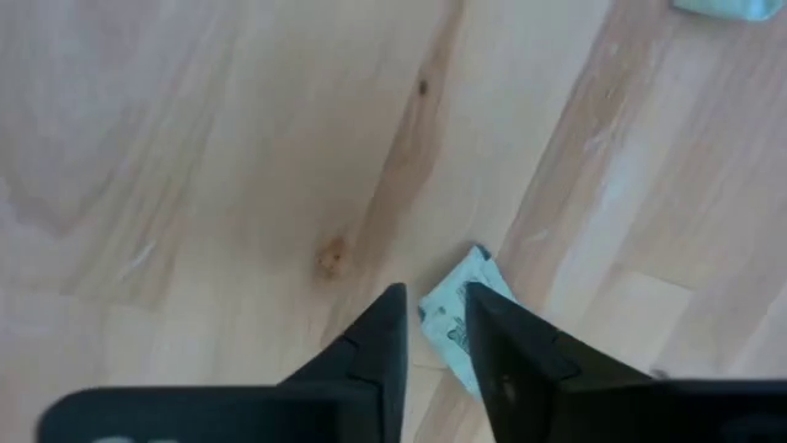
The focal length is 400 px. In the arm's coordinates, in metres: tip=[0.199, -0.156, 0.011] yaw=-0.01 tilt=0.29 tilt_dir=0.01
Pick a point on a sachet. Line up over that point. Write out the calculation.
Sachet: pixel (454, 323)
Going straight down, the gripper lands at: (416, 272)
Offset right in the image ≈ 0.011 m
Offset up in the image ≈ -0.017 m
Image right, in the arm's axes = (cos(yaw), sin(yaw)) = (cos(-0.01), sin(-0.01)) = (1.000, -0.010)
Image up, in the arm's axes = (-sin(yaw), cos(yaw)) = (0.010, 1.000)
Move = offset right × image right + offset up × image up = 0.011 × (1.000, -0.010) + (-0.017) × (0.010, 1.000) = (0.011, -0.017) m
New position = tip + move = (0.199, -0.156) + (0.011, -0.017) = (0.210, -0.173) m
Length of the move = √(0.011² + (-0.017)²) = 0.02025 m
Lined up to begin with (within 0.02 m)? 0.02025 ≥ 0.02, so no
